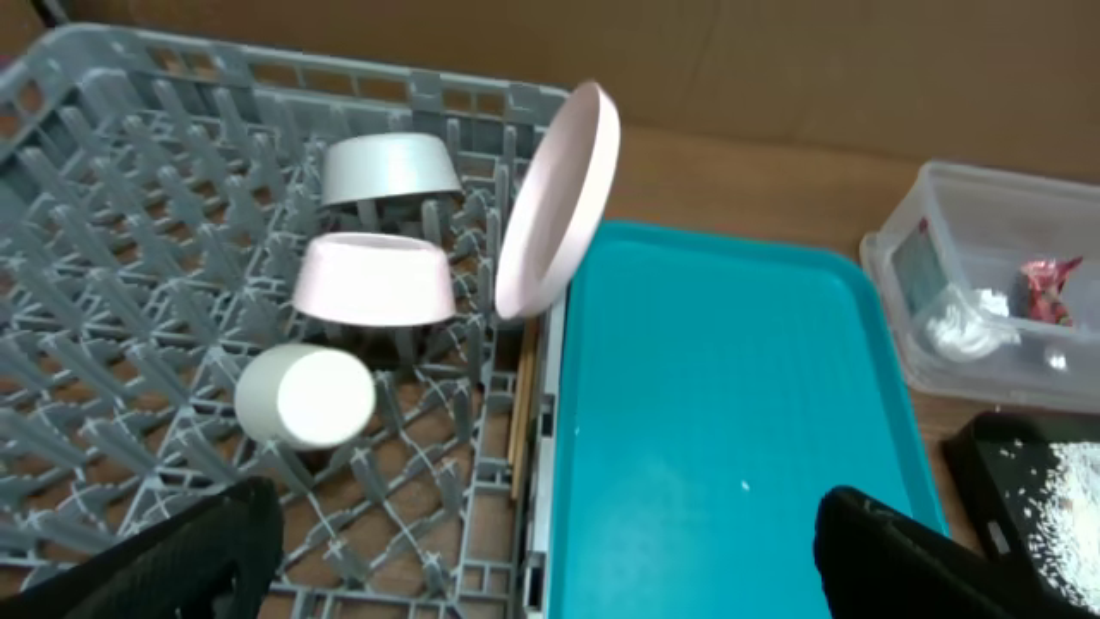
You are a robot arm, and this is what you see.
If I tell you to grab whichever is farther right in the image, which do you take, the red snack wrapper or the white cup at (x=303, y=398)?
the red snack wrapper

Poking the red snack wrapper so it drifts toward the white cup: right or left side, as the camera sees it?
right

If a depth cutoff kept only the closer of the white cup and the red snack wrapper, would the white cup be cut out?
no

If the red snack wrapper and the white cup were towed in a line straight toward the camera, would the white cup be in front?
yes

